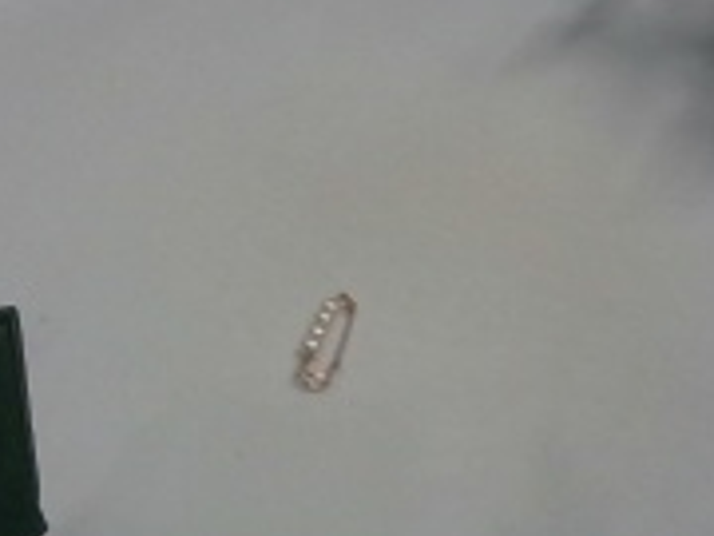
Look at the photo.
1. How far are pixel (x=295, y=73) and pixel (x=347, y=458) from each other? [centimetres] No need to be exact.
roughly 20 cm
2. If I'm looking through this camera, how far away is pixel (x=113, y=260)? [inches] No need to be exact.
roughly 11 in
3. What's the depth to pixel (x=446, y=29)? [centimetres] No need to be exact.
roughly 41 cm
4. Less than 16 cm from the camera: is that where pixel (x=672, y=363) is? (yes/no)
no
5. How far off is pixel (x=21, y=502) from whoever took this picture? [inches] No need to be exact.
roughly 3 in
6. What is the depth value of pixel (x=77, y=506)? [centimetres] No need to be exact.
roughly 20 cm
